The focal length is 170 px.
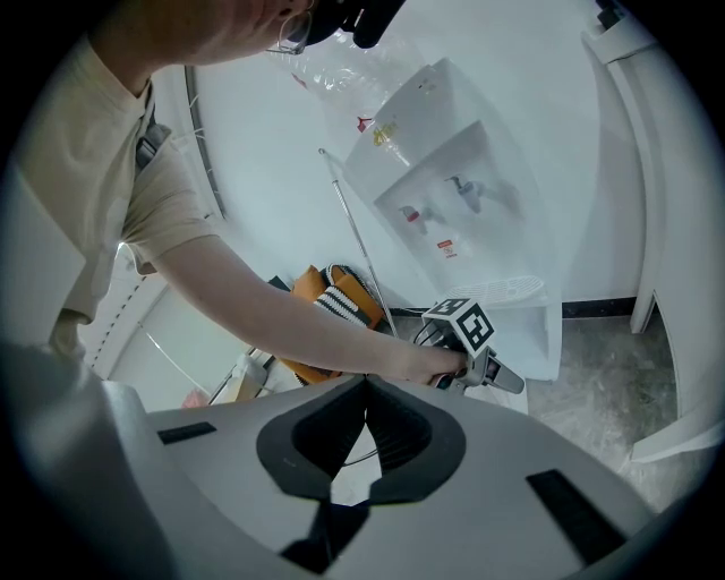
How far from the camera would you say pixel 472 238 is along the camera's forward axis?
11.51 inches

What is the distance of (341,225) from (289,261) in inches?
52.11

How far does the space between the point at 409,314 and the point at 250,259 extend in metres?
2.923

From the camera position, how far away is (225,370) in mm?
2658

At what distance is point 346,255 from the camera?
1.119 metres

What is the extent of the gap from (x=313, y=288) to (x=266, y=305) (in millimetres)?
999

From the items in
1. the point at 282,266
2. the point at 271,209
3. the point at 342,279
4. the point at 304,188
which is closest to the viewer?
the point at 304,188

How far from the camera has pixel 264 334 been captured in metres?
0.194

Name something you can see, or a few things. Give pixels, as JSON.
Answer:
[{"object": "water dispenser", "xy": [448, 192]}]

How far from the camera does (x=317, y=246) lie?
1.269 meters

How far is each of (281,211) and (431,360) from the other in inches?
56.81

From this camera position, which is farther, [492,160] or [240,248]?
[240,248]

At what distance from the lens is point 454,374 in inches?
8.49

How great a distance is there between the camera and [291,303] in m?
0.212

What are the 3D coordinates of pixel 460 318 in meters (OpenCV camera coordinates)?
(0.125, 0.036, 0.208)

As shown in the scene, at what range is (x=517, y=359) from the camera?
0.461 m

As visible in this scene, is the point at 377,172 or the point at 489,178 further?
the point at 377,172

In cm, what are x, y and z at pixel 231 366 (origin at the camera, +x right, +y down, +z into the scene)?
(-266.7, 149.1, 274.1)
